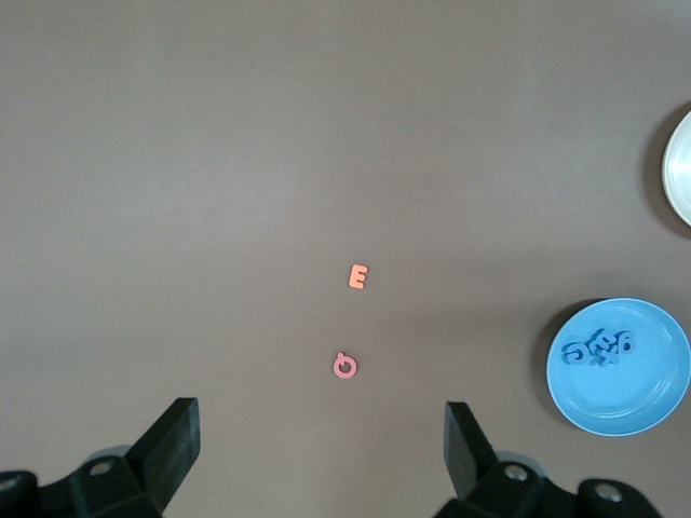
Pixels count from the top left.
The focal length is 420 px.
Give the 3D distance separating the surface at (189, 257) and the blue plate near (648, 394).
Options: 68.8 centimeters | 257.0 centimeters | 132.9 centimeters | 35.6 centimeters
68.8 centimeters

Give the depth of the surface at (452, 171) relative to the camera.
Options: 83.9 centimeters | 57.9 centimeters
57.9 centimeters

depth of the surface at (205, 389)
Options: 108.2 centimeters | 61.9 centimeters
61.9 centimeters

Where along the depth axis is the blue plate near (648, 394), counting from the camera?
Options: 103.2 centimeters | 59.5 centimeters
59.5 centimeters

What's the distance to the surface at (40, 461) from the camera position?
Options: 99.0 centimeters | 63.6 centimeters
63.6 centimeters

